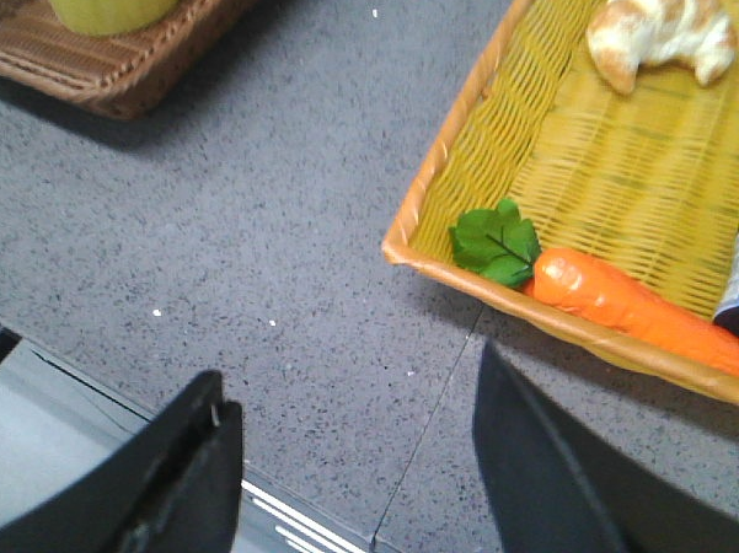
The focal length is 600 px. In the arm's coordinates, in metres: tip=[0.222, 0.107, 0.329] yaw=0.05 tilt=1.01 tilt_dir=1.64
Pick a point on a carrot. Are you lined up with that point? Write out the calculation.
Carrot: at (573, 282)
Where the gripper would land if it went straight down: below the image
Gap right in the image ≈ 0.110 m
Gap up in the image ≈ 0.133 m
Image right, in the arm's axes = (cos(yaw), sin(yaw)) = (cos(0.05), sin(0.05)) = (0.999, 0.050)
Image up, in the arm's axes = (-sin(yaw), cos(yaw)) = (-0.050, 0.999)
Move = gap right · image right + gap up · image up = 0.110 · (0.999, 0.050) + 0.133 · (-0.050, 0.999) = (0.103, 0.138) m
New position = tip + move = (0.222, 0.107) + (0.103, 0.138) = (0.325, 0.245) m
Length of the move = √(0.103² + 0.138²) = 0.172 m
Lined up (within 0.02 m)? 0.172 ≥ 0.02, so no
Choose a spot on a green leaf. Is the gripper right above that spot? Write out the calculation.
Green leaf: at (494, 242)
Where the gripper would land if it went straight down: below the image
Gap right in the image ≈ 0.073 m
Gap up in the image ≈ 0.158 m
Image right, in the arm's axes = (cos(yaw), sin(yaw)) = (cos(0.05), sin(0.05)) = (0.999, 0.050)
Image up, in the arm's axes = (-sin(yaw), cos(yaw)) = (-0.050, 0.999)
Move = gap right · image right + gap up · image up = 0.073 · (0.999, 0.050) + 0.158 · (-0.050, 0.999) = (0.065, 0.161) m
New position = tip + move = (0.222, 0.107) + (0.065, 0.161) = (0.287, 0.268) m
Length of the move = √(0.065² + 0.161²) = 0.174 m
Lined up (within 0.02 m)? 0.174 ≥ 0.02, so no
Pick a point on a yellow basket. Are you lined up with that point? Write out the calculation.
Yellow basket: at (628, 181)
Where the gripper would land if it went straight down: below the image
Gap right in the image ≈ 0.177 m
Gap up in the image ≈ 0.231 m
Image right, in the arm's axes = (cos(yaw), sin(yaw)) = (cos(0.05), sin(0.05)) = (0.999, 0.050)
Image up, in the arm's axes = (-sin(yaw), cos(yaw)) = (-0.050, 0.999)
Move = gap right · image right + gap up · image up = 0.177 · (0.999, 0.050) + 0.231 · (-0.050, 0.999) = (0.165, 0.240) m
New position = tip + move = (0.222, 0.107) + (0.165, 0.240) = (0.387, 0.347) m
Length of the move = √(0.165² + 0.240²) = 0.291 m
Lined up (within 0.02 m)? 0.291 ≥ 0.02, so no
